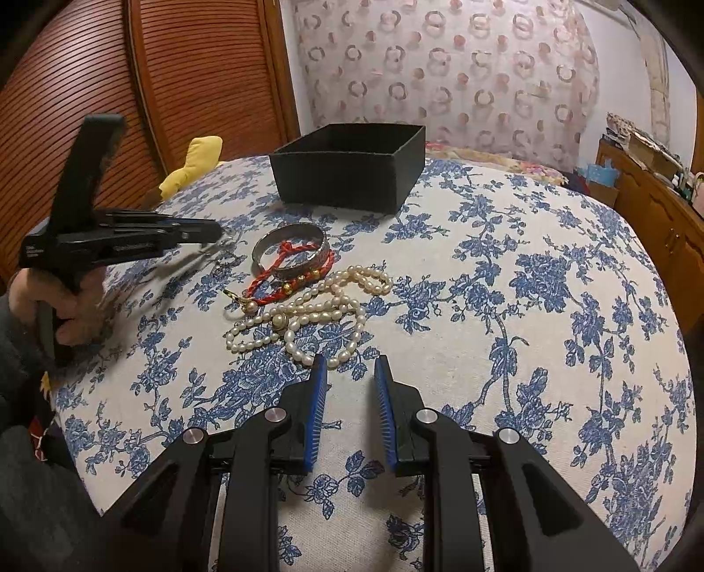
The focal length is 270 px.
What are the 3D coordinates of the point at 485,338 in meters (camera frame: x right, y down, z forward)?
(0.075, 0.023, 0.137)

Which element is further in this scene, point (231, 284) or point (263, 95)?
point (263, 95)

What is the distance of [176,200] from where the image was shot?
357 mm

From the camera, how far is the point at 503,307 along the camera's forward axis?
0.150 meters

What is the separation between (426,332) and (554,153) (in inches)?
85.89

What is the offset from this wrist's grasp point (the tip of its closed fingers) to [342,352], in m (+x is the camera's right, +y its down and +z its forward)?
(-0.005, -0.007, 0.011)

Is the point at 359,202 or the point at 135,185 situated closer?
the point at 359,202

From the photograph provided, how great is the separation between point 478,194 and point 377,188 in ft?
0.382

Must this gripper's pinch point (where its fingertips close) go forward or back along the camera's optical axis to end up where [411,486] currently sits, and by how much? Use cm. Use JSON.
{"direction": "back", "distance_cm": 3.7}

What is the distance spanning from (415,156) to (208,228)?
21.0cm

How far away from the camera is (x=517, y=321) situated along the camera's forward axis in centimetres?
14.1

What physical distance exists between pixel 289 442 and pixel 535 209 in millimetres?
291

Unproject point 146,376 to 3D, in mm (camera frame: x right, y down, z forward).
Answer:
(-140, 55, 141)

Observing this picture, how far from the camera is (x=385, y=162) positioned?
0.194m

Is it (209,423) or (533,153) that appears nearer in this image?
(209,423)

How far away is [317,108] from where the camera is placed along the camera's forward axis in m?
1.917

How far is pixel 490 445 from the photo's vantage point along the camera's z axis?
0.065 meters

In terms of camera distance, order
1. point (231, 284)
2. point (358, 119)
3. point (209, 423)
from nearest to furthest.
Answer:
point (209, 423), point (231, 284), point (358, 119)

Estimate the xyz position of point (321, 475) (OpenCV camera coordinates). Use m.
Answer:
(-0.013, 0.079, 0.101)

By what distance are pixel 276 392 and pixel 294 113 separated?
2414 millimetres

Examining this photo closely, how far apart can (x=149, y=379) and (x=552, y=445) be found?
9.44 inches

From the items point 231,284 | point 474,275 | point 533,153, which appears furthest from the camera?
point 533,153

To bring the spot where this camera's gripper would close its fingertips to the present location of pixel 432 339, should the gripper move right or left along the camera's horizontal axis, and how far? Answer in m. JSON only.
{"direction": "right", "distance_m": 0.043}

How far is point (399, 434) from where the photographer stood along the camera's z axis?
72mm

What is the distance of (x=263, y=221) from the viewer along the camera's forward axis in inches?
9.92

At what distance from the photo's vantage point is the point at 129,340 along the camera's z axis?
16.6 centimetres

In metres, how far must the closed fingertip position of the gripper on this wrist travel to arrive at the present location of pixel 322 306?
0.050
